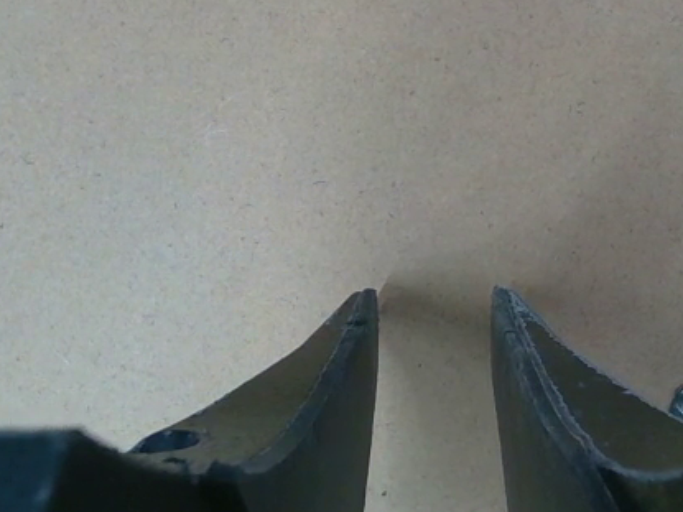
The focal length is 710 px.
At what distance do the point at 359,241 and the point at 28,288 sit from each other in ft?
0.26

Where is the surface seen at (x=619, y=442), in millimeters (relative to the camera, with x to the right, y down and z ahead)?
(28, 19, 70)

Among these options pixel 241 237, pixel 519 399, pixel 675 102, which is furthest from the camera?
pixel 241 237

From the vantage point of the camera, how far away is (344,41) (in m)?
0.15

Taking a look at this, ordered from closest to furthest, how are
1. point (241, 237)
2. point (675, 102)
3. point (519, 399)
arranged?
point (519, 399) < point (675, 102) < point (241, 237)

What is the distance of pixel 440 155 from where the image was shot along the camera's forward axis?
0.15 m

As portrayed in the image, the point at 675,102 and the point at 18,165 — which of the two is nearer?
the point at 675,102

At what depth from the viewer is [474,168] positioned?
0.492ft

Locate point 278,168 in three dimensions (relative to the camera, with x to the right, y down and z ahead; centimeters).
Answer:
(-1.3, -1.9, 15.9)

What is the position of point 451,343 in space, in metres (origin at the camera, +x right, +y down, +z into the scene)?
(0.025, 0.019, 0.156)

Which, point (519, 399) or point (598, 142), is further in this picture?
point (598, 142)

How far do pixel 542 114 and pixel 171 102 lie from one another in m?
0.08

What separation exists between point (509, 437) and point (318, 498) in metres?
0.04

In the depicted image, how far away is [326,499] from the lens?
0.272 feet

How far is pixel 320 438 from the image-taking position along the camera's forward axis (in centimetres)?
7.9

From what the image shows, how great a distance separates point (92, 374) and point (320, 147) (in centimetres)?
7.6

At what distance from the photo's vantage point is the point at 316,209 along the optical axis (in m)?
0.16

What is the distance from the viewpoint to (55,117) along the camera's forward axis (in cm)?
16.9

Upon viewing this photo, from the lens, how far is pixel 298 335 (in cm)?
16.4

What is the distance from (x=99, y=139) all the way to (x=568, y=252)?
0.11m

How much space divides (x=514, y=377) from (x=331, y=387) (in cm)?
2.7

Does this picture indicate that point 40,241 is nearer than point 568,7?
No

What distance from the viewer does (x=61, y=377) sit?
17.7cm
